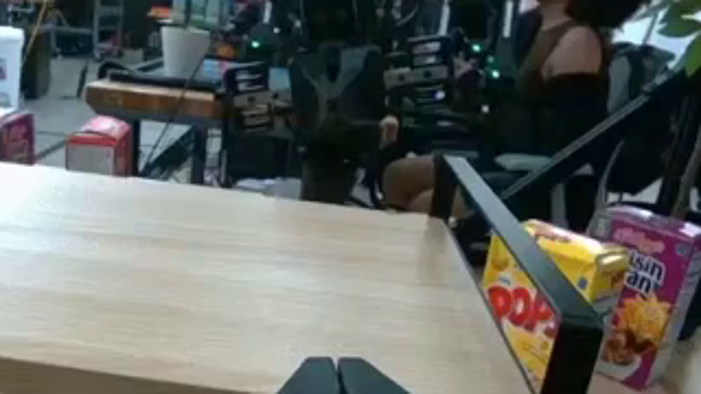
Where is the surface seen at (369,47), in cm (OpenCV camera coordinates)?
(1.3, -12.3, 60.9)

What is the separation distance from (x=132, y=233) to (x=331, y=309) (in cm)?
10.0

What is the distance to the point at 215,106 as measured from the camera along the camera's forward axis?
175.1 cm

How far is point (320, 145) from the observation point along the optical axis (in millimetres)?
737

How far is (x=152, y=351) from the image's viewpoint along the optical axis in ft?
0.638

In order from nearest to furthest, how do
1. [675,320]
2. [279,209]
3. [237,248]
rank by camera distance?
[237,248] → [279,209] → [675,320]

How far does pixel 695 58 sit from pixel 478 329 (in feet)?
1.680

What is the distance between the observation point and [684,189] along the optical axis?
700mm

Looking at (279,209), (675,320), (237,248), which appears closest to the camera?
(237,248)

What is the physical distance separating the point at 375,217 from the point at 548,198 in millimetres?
455

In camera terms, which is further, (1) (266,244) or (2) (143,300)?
(1) (266,244)

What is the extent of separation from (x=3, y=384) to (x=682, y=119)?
0.672 m

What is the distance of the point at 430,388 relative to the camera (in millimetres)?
198

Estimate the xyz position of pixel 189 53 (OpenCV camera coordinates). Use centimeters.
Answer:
(-44.7, -39.2, 196.5)

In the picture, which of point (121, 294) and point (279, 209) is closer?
point (121, 294)

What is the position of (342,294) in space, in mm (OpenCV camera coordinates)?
(-3, 36, 259)

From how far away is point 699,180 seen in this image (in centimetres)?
69.9

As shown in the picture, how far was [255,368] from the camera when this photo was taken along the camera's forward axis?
194mm

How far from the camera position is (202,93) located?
5.936 feet

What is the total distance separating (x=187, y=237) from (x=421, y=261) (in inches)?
3.96

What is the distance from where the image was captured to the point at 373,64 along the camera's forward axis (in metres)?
0.612

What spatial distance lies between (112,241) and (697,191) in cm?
60.2

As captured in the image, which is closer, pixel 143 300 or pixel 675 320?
pixel 143 300
